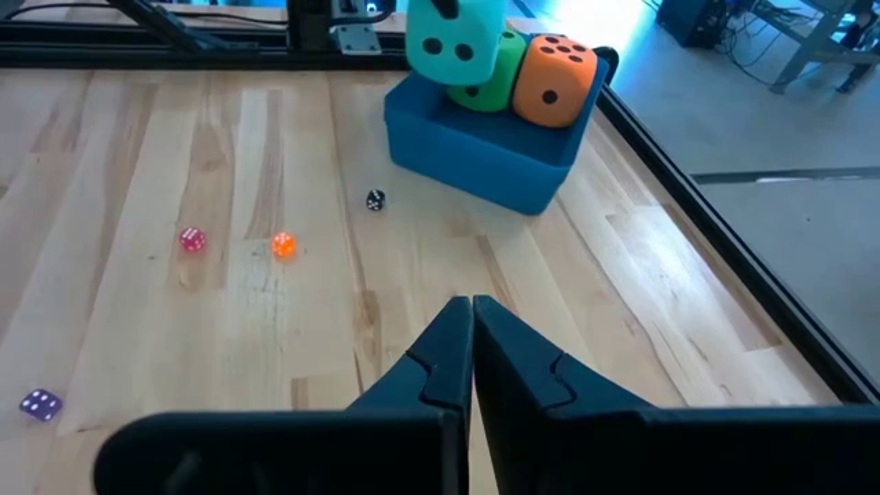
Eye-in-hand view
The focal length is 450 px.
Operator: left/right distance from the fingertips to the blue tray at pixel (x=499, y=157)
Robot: 1.7 in to the right
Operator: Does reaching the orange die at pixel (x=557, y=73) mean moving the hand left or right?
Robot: Right
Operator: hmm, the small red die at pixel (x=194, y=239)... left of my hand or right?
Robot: Left
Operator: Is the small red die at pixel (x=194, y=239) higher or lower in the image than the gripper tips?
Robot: Higher
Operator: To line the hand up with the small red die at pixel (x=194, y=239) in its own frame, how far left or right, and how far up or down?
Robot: 8.0 in to the left; 2.5 in down
